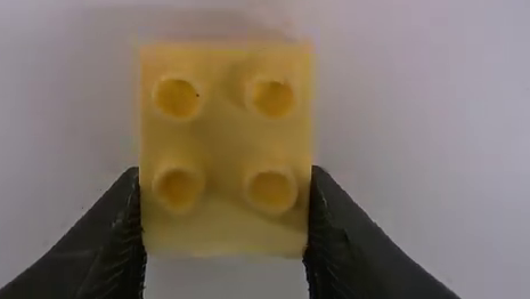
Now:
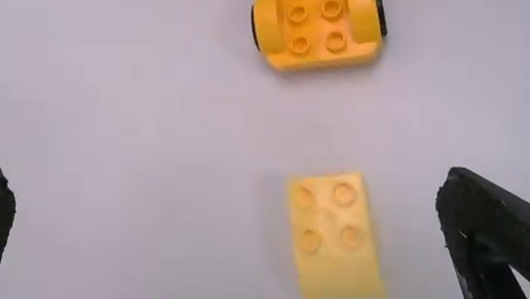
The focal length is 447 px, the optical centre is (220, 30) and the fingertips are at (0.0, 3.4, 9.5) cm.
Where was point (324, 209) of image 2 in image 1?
[219, 122]
